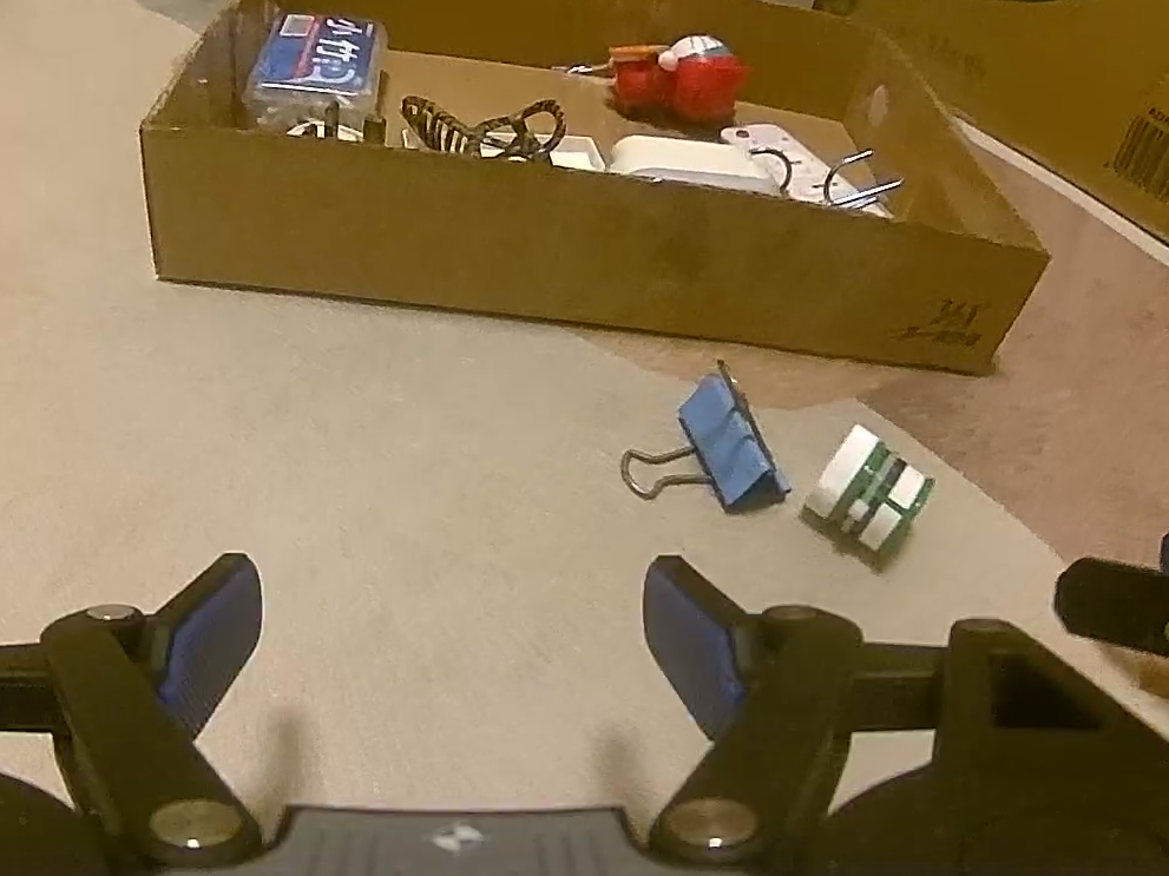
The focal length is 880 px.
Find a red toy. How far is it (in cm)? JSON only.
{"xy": [691, 80], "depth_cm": 41.2}
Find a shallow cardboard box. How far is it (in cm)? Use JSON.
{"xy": [934, 283], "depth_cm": 29.2}
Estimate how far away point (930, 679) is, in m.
0.082
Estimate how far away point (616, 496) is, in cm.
26.4
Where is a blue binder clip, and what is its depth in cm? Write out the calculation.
Location: (724, 436)
Edges: (635, 492), (758, 427)
Span in pixels = √((758 - 635)² + (492 - 427)²) = 139 px
True span ≈ 4.4 cm
Distance from the camera = focal length · true span / span in pixels = 880 · 4.4 / 139 = 27.9 cm
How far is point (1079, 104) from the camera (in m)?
0.453
